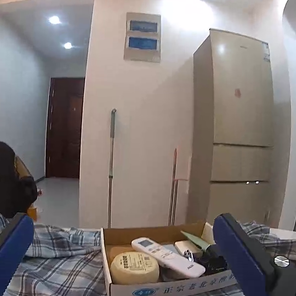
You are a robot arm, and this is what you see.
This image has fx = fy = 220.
Measure the straight-line distance from the cardboard box near (x=124, y=293) to point (x=276, y=141).
6.2 ft
Camera distance of point (x=23, y=2)?
5.5 ft
Can you tell me whether the cardboard box near (x=124, y=293) or point (x=276, y=141) is closer to the camera?
the cardboard box near (x=124, y=293)
What's the 3D distance point (x=23, y=2) to point (x=209, y=190)?
8.5 ft
How much distance separates the camera from point (x=173, y=33)?
6.0 ft
Which is more close to camera, point (x=117, y=132) or point (x=209, y=190)?
point (x=209, y=190)
Estimate the distance that separates point (x=127, y=33) and point (x=96, y=18).
1.1 ft
